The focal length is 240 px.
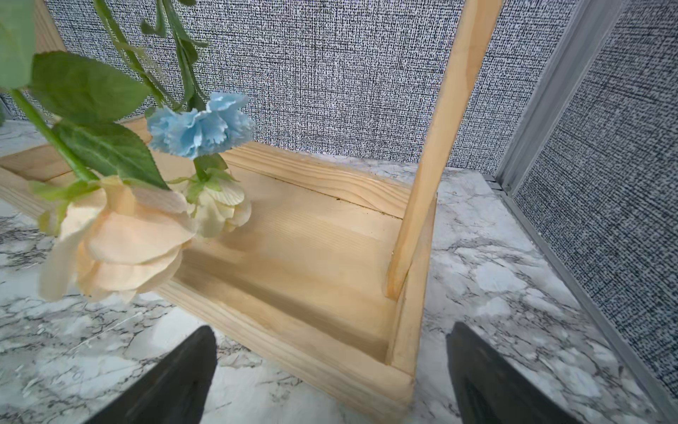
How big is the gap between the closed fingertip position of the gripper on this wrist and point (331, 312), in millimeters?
141

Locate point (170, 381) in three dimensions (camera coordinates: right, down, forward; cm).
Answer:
(-4.9, 4.9, 7.2)

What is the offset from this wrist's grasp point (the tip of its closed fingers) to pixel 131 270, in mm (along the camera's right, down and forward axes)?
(-120, -15, 46)

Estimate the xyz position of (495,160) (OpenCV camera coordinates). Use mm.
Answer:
(307, -82, 444)

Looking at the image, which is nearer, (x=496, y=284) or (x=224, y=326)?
(x=224, y=326)

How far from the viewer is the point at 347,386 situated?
158 mm

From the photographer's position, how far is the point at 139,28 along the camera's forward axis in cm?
45.9

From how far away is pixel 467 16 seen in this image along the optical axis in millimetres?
123

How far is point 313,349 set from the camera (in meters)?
0.160

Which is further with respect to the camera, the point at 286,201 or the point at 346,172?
the point at 286,201

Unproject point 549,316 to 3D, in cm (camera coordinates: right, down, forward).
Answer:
(21.8, 10.2, 23.7)

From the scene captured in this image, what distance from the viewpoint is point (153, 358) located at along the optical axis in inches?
7.80

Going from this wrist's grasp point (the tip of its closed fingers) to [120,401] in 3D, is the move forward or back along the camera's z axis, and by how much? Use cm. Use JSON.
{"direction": "back", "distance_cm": 3.3}

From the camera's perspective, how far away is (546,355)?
0.209 m

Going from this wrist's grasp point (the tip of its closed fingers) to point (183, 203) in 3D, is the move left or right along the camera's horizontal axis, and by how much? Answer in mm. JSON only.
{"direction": "left", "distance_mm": 101}

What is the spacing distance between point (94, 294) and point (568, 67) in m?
0.601

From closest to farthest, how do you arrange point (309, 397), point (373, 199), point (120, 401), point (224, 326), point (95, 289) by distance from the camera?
point (120, 401) < point (95, 289) < point (309, 397) < point (224, 326) < point (373, 199)

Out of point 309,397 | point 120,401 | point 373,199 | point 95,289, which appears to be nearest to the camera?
point 120,401

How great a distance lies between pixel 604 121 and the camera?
1.129ft

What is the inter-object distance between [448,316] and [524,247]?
171 millimetres

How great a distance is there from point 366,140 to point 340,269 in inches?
11.20

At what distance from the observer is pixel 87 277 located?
13.6 centimetres

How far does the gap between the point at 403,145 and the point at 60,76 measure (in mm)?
445

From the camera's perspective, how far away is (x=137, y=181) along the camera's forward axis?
0.483 ft

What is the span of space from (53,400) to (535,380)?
0.371 meters

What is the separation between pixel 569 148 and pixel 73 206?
23.52 inches

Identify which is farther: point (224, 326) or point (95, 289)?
point (224, 326)
